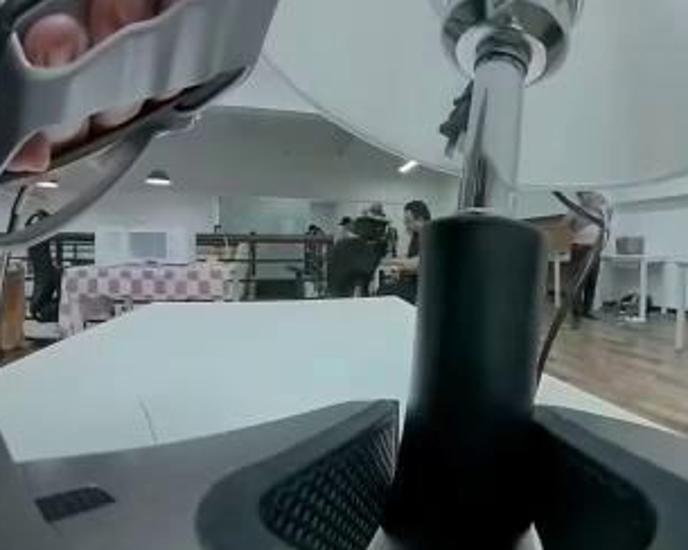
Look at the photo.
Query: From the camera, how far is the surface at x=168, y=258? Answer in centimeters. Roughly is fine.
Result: Maybe 271cm.
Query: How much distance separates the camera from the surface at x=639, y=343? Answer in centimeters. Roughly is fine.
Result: 225cm from the camera.
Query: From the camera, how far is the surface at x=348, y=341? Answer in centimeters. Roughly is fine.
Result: 56cm from the camera.
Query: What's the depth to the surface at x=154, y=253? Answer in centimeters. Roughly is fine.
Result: Depth: 271cm.
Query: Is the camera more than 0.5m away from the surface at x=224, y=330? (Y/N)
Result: Y
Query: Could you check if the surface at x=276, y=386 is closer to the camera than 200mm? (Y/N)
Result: N
